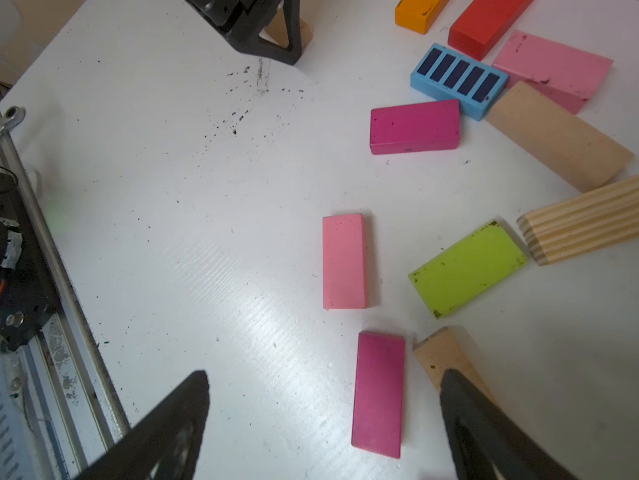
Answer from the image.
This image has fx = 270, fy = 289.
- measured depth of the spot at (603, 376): 15 centimeters
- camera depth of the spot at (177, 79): 29 centimeters
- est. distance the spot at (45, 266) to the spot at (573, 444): 45 centimeters
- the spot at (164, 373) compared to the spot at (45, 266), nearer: The spot at (164, 373)
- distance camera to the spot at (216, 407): 20 centimeters
